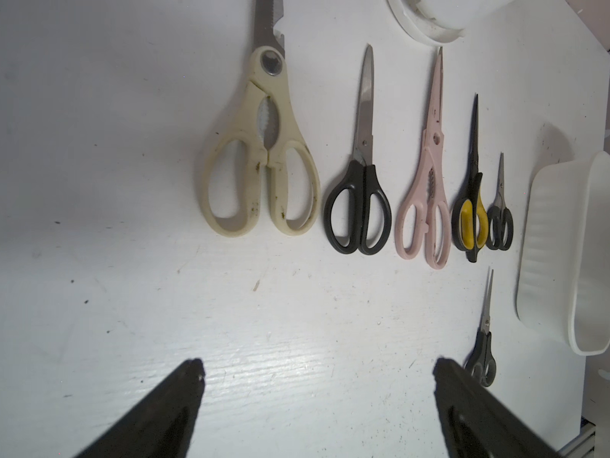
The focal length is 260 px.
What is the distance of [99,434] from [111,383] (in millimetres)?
27

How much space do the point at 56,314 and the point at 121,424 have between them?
0.374 ft

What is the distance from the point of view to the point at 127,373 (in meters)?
0.159

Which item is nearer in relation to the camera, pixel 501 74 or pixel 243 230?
pixel 243 230

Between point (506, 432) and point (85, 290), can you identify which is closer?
point (506, 432)

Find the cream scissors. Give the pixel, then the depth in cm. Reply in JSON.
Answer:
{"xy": [265, 151], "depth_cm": 17.4}

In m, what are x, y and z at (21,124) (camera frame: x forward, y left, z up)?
(0.135, 0.140, 0.049)

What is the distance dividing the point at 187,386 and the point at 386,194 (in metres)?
0.205

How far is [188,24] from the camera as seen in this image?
0.162 m

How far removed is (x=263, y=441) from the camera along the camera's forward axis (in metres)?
0.197

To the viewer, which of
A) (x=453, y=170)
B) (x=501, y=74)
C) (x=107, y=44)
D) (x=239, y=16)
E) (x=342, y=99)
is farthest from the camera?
(x=501, y=74)

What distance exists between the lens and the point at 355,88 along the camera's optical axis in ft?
0.709

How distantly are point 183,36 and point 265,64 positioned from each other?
50mm

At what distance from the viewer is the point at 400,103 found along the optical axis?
23.9 cm

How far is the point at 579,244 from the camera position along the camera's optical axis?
28.7 centimetres

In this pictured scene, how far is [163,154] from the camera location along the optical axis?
16.0cm

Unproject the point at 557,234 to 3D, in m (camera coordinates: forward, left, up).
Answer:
(0.307, -0.323, -0.006)

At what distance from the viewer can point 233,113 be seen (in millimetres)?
176
